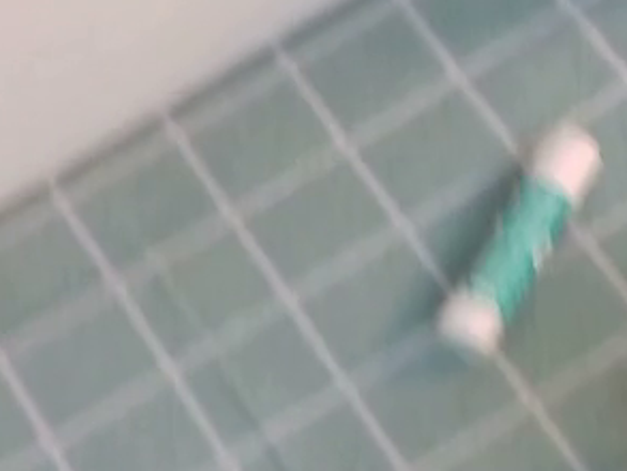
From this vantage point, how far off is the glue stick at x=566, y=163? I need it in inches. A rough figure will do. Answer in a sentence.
Seen from the camera, the glue stick at x=566, y=163 lies at a depth of 18 in.
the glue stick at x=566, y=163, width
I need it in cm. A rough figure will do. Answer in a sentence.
The width of the glue stick at x=566, y=163 is 2 cm.
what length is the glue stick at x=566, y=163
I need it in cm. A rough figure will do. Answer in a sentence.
The overall length of the glue stick at x=566, y=163 works out to 9 cm.
